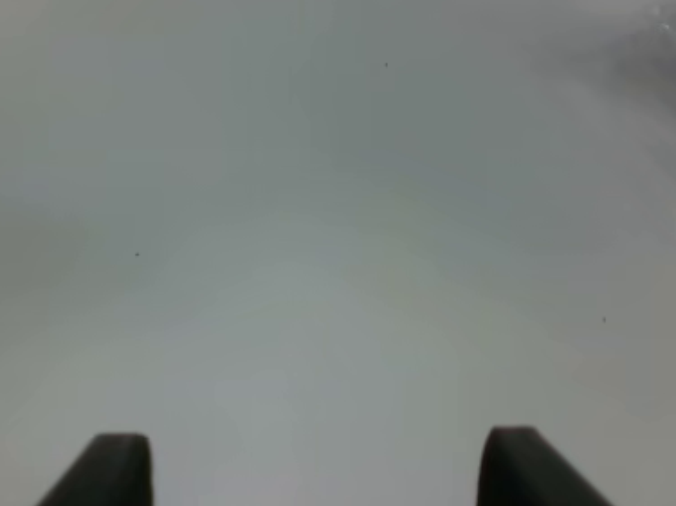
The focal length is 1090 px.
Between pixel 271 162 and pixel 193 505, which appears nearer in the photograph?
pixel 193 505

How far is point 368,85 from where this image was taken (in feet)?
1.495

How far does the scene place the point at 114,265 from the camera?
39.4cm

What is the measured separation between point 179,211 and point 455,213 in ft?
0.343

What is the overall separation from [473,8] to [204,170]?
15.0cm

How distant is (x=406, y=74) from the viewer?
46.1cm

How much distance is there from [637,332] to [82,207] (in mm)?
206

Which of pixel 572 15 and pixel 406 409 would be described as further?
pixel 572 15

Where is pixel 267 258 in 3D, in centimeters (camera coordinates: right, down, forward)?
(-2.6, 0.2, 40.0)

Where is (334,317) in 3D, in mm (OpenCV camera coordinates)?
(-1, 23, 386)

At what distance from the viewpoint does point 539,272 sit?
40.4 centimetres

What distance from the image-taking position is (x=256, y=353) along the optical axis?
1.232 ft

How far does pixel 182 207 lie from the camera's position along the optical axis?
0.411 metres

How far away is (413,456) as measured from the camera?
0.357 meters

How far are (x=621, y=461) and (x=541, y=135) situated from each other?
0.142m

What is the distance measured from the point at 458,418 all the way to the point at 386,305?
0.049 m

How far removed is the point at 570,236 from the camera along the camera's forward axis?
41.5 cm

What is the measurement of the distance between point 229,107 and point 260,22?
0.171 ft

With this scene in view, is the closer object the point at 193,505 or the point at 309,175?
the point at 193,505

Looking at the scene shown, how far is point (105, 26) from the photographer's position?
0.468 m

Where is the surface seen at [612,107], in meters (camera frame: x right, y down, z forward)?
(0.112, -0.060, 0.456)
